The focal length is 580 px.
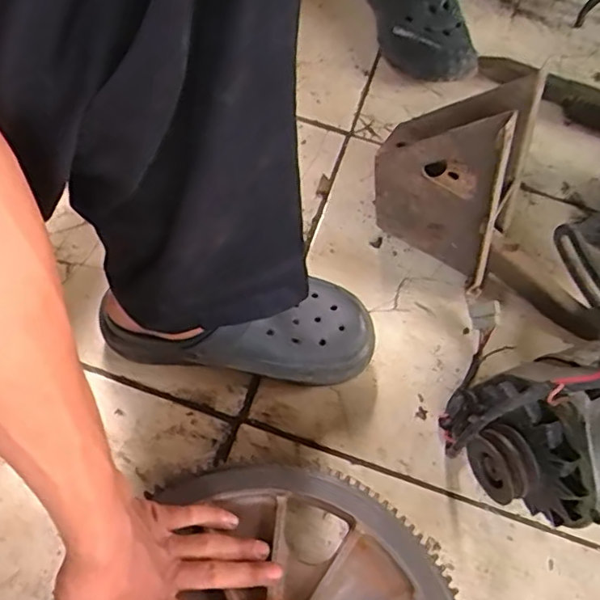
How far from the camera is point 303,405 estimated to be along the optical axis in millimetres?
604

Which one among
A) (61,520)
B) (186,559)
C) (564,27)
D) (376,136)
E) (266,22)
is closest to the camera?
(266,22)

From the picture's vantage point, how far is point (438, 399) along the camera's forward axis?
0.625m

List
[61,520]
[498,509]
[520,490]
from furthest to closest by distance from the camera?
1. [498,509]
2. [520,490]
3. [61,520]

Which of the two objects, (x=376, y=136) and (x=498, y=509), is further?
(x=376, y=136)

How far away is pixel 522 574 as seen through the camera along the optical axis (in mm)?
556

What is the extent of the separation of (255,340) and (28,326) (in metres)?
0.292

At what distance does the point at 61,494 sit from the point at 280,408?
0.986ft

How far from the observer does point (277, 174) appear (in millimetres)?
375

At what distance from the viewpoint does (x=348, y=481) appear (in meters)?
0.502

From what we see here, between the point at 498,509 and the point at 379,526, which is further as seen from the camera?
the point at 498,509

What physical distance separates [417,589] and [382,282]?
1.124 ft

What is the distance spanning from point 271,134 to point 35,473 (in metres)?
0.226

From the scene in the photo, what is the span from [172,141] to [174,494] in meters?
0.298

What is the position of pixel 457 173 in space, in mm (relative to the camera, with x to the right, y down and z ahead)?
(167, -134, 619)

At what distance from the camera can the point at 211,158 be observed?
1.059ft

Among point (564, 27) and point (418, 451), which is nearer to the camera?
point (418, 451)

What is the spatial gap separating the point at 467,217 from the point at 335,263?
0.166m

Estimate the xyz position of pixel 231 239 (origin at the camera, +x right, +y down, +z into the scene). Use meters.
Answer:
(-0.049, -0.043, 0.417)

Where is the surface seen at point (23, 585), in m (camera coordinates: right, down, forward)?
(-0.241, 0.249, 0.510)

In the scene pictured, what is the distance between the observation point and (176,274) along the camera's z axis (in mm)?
423

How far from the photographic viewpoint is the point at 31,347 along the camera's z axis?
27.2cm

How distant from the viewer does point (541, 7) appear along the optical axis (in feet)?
3.615
